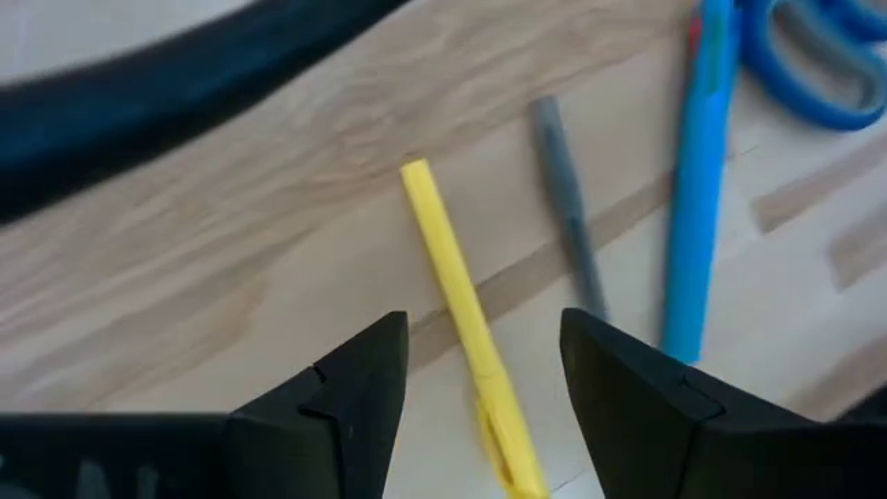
**Q: in the gripper's frame, how should the end effector translate to align with the grey pencil at x=564, y=222? Answer in mm.**
Right by 32 millimeters and up by 11 millimeters

**Up or down, in the image from the gripper's camera, to point the fingers at the blue pen at x=693, y=180?**
Up

**Looking at this frame, how far are the fingertips from the yellow pen at x=456, y=298? Answer in mm.**
Approx. 42 millimeters

**How big is the sideways gap from the hand to the blue pen at x=693, y=180, and which way? Answer in mm.**
Right by 78 millimeters

**Along the tool's pointing axis, how far past the tip is the blue pen at x=693, y=180? Answer in mm.**
Approx. 63 millimeters

